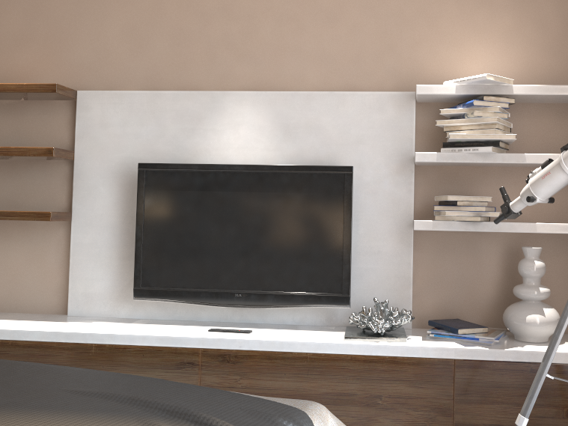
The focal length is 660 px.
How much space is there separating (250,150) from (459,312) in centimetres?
136

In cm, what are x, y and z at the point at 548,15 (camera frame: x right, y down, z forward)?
(134, -100, 318)

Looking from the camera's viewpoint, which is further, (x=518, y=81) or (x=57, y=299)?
(x=57, y=299)

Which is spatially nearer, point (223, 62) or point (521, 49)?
point (521, 49)

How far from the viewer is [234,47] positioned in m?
3.53

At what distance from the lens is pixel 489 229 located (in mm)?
3021

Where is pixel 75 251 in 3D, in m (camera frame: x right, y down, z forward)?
(-1.10, 0.20, 3.66)

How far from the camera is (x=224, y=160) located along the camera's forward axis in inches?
138

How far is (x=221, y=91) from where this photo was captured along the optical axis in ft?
11.5

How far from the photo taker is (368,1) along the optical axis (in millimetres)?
3377

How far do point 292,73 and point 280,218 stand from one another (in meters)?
0.79

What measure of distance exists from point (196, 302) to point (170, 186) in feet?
1.94

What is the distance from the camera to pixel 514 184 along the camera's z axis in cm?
322

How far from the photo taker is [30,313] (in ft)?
12.3

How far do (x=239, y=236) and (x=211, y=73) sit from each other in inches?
35.7

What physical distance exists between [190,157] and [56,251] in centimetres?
90

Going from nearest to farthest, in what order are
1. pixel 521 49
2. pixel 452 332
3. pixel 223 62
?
pixel 452 332
pixel 521 49
pixel 223 62

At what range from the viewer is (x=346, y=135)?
11.0ft

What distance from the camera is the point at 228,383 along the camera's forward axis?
3056mm

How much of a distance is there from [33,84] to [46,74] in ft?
0.87

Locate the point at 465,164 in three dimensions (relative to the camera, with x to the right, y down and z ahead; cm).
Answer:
(89, -24, 315)

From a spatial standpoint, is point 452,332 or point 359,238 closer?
point 452,332

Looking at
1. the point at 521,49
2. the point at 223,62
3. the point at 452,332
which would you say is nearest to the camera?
the point at 452,332
